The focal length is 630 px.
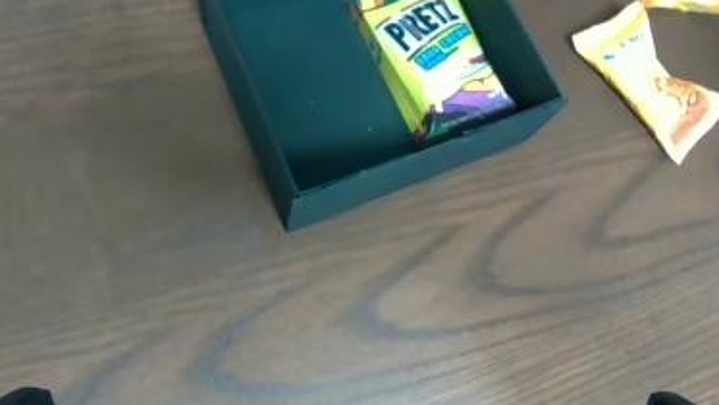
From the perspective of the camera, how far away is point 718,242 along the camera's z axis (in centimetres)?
49.7

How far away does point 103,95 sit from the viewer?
0.46m

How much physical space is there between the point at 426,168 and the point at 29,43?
311mm

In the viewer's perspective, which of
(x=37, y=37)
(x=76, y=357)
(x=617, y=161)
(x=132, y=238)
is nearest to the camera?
(x=76, y=357)

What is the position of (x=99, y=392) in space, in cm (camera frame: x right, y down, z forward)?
(-16.9, 12.3, 40.0)

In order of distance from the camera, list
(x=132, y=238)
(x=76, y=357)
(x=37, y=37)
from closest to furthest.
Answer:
(x=76, y=357), (x=132, y=238), (x=37, y=37)

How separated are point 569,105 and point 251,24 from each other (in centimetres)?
26.4

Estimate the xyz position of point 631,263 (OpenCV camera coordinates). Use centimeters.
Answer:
(20.6, 4.6, 48.1)

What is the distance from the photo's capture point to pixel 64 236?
425mm

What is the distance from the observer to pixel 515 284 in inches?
18.21

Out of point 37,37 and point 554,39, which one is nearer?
point 37,37

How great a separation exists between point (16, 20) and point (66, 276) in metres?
0.20

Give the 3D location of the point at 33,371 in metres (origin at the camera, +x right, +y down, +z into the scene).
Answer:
(-0.212, 0.109, 0.398)

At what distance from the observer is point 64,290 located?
41.5cm

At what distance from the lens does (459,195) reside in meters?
0.48

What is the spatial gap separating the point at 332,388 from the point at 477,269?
0.443ft

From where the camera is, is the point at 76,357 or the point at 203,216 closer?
the point at 76,357

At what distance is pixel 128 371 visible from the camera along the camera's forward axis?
0.41 meters

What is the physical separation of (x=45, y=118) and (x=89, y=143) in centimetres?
3.8

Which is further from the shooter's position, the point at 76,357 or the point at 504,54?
the point at 504,54

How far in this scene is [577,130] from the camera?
1.664 ft

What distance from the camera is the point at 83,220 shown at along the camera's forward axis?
430mm

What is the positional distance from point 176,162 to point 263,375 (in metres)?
0.16
